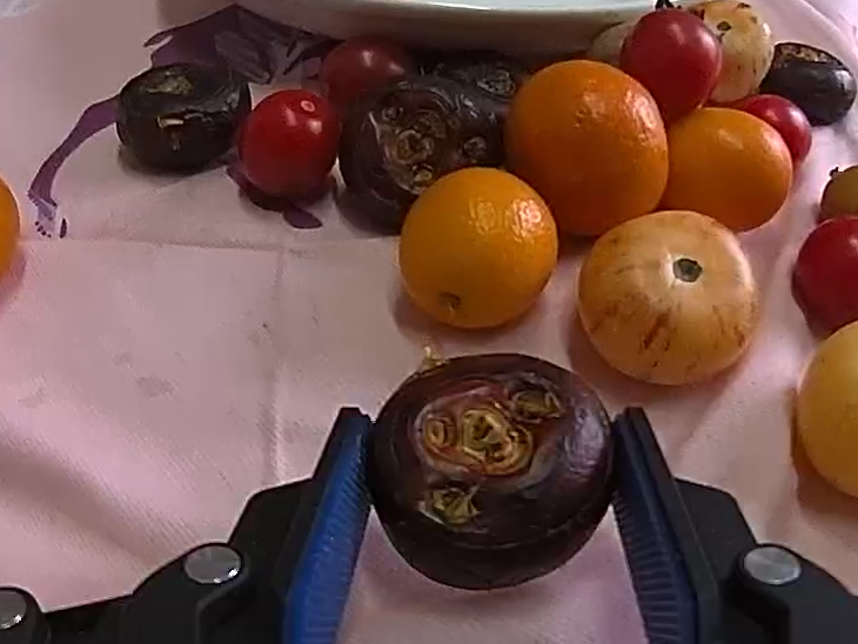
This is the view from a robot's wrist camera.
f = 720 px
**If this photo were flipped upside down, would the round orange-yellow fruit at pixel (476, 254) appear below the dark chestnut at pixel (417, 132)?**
No

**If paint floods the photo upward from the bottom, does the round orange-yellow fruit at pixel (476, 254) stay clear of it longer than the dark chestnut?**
No

